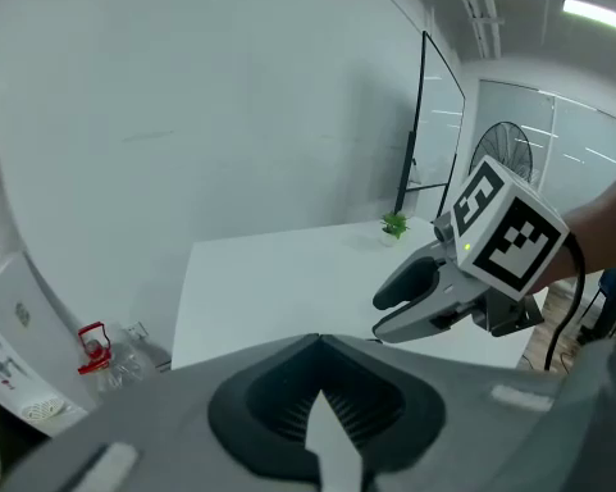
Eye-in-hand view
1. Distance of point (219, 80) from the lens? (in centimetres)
48.4
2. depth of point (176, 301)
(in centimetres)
70.4
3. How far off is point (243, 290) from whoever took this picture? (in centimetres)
35.9
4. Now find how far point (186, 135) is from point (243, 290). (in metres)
0.534
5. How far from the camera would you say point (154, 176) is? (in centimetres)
50.0
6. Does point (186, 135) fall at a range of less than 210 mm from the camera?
Nope
